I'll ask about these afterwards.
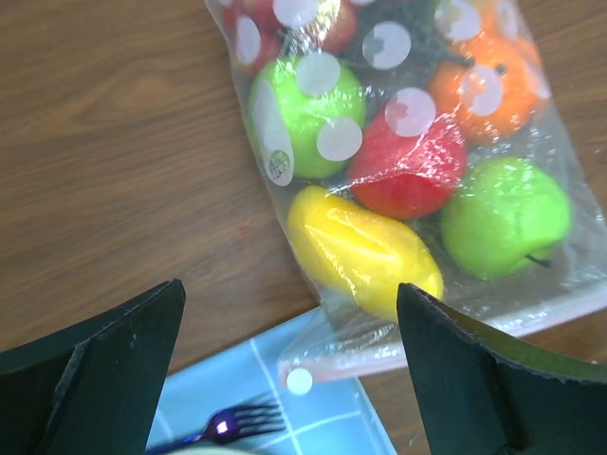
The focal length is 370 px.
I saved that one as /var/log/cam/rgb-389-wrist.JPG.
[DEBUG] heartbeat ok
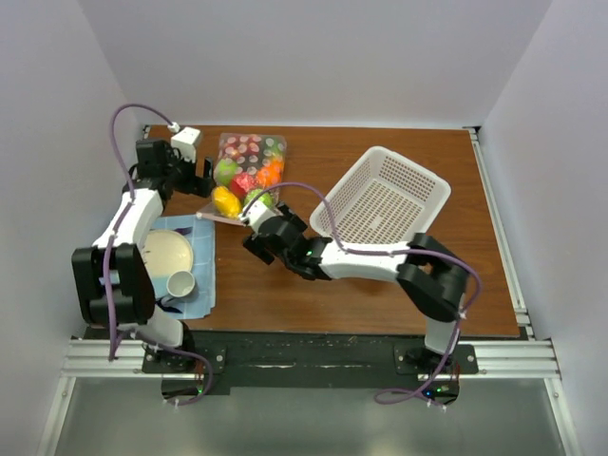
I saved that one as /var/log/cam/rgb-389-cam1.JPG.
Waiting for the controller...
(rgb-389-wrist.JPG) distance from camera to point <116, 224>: 0.284 meters
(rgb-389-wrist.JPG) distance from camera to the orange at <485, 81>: 0.194 meters
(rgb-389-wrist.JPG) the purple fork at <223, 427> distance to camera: 0.267 meters
